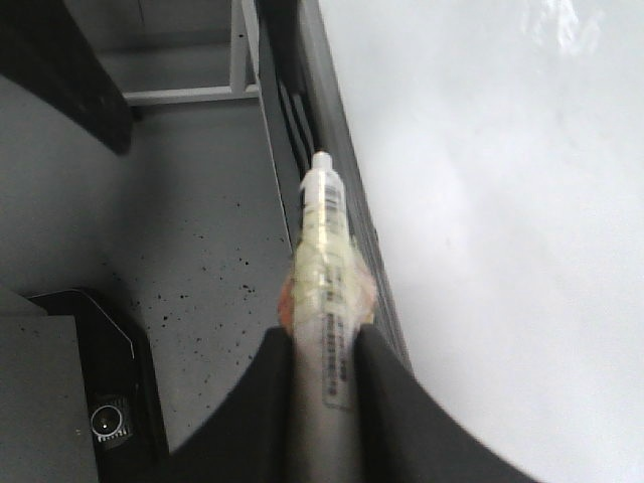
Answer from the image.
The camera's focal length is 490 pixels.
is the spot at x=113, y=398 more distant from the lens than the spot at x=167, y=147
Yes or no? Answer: No.
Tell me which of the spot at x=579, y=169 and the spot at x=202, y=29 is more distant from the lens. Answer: The spot at x=202, y=29.
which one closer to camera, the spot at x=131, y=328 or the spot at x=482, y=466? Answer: The spot at x=482, y=466.
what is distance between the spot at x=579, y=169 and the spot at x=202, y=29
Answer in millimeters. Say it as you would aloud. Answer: One thousand one hundred twenty-one millimetres.
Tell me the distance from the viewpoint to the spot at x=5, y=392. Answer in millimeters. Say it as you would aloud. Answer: Six hundred thirty-four millimetres.
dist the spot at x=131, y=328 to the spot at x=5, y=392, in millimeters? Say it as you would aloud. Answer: Three hundred fifty millimetres.
